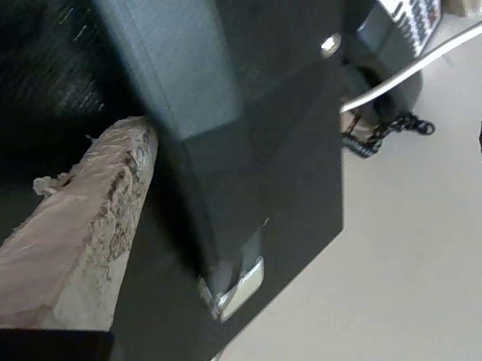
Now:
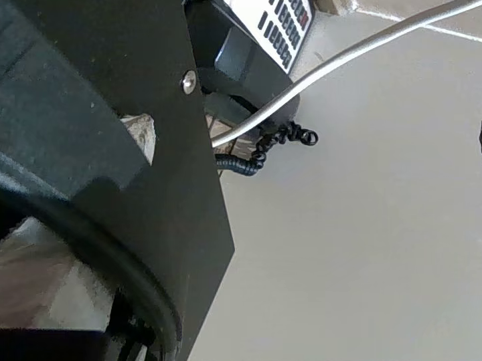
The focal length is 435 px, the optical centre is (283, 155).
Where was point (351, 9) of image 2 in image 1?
[480, 11]
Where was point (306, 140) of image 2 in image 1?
[423, 130]
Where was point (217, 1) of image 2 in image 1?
out of view
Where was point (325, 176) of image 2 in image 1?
[438, 166]
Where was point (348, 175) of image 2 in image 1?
[461, 167]
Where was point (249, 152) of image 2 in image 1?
[365, 137]
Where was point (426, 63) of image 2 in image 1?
out of view
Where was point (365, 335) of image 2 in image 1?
[463, 323]
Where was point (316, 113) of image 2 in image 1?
[435, 106]
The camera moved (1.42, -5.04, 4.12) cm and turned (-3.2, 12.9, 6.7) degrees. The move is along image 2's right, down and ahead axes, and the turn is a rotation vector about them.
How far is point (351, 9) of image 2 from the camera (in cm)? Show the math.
In image 1: (480, 11)
Lens distortion: small
With the camera's turn undone = (480, 11) rotated by (3.2, -12.9, -6.7) degrees = (356, -21)
Parallax in y = -21 − 9 = -30 px
Pixels from centre = -21 − 155 = -176 px
Depth = (focal length × move down − pixels from centre × move ahead) / parallax = (435 × (-5.04) − (-176) × 4.12) / (-30) = (-2192.4 − (-725.12)) / (-30) = -1467.28 / (-30) = 48.9 cm
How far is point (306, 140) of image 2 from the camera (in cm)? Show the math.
In image 1: (423, 130)
Lens distortion: small
With the camera's turn undone = (423, 130) rotated by (3.2, -12.9, -6.7) degrees = (316, 97)
Parallax in y = 97 − 140 = -43 px
Pixels from centre = 97 − 155 = -58 px
Depth = (focal length × move down − pixels from centre × move ahead) / parallax = (435 × (-5.04) − (-58) × 4.12) / (-43) = (-2192.4 − (-238.96)) / (-43) = -1953.44 / (-43) = 45.4 cm
